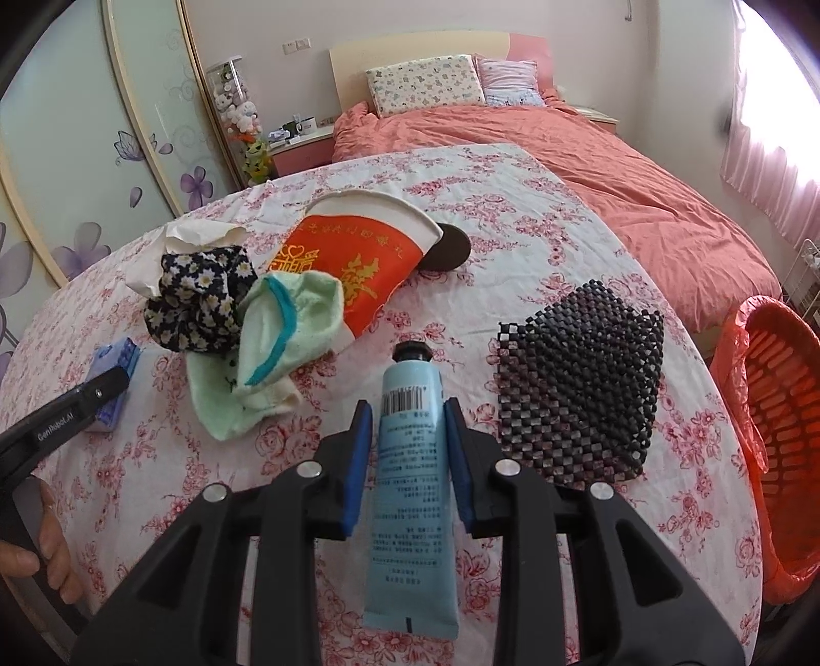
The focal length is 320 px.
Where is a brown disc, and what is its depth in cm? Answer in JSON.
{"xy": [449, 249], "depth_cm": 17.9}
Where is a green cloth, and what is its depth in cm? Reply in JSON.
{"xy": [277, 349], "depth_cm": 11.6}
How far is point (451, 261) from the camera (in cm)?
18.4
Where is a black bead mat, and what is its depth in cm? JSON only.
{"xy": [579, 390], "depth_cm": 12.7}
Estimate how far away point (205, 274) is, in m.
0.124
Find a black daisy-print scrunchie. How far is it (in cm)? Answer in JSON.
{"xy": [200, 297], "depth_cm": 12.4}
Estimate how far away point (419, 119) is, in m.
1.368
